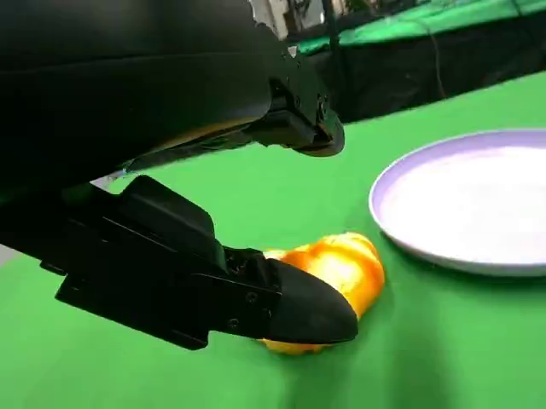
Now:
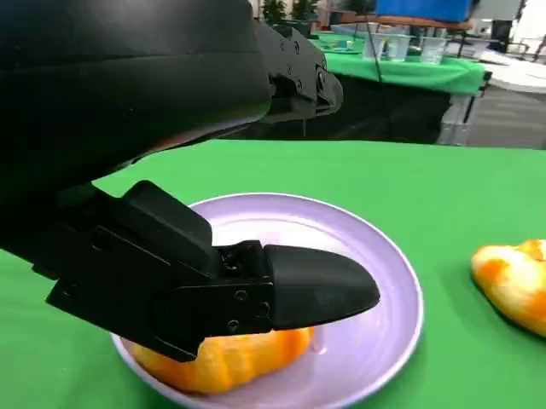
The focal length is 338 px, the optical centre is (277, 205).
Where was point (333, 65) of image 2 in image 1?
[459, 19]
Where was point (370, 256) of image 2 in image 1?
out of view
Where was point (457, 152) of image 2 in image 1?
out of view
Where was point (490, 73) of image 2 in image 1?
out of view
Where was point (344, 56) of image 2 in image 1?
[469, 5]
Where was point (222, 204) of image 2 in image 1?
[422, 154]
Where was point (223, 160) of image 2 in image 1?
[391, 131]
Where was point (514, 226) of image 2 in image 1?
out of view
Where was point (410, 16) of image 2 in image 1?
out of view
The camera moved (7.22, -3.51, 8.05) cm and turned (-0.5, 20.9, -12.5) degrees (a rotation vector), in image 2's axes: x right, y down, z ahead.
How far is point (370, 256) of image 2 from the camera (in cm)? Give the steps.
In image 1: out of view, so can't triangulate
Depth ≈ 25.6 cm
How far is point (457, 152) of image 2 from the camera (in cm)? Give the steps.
In image 1: out of view, so can't triangulate
Depth ≈ 51.6 cm
